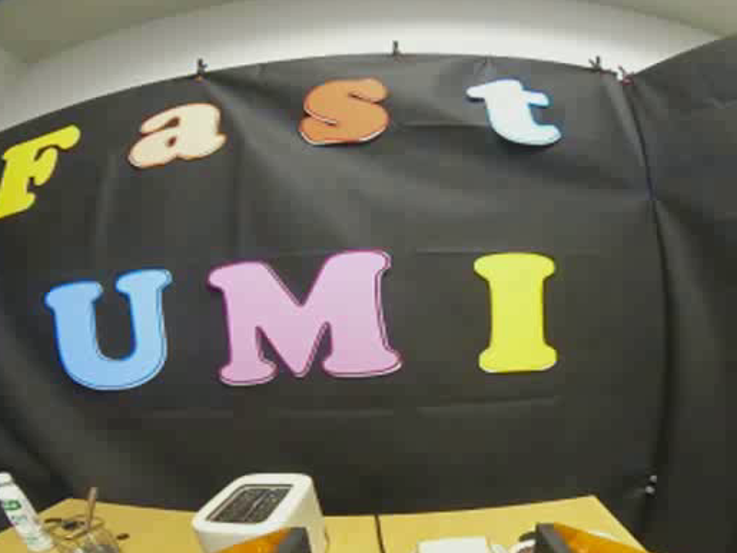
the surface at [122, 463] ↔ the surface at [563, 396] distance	39 inches.
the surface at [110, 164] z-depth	33 inches.
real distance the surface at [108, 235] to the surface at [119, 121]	14 inches.
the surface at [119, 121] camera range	33 inches.
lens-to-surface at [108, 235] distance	33 inches.
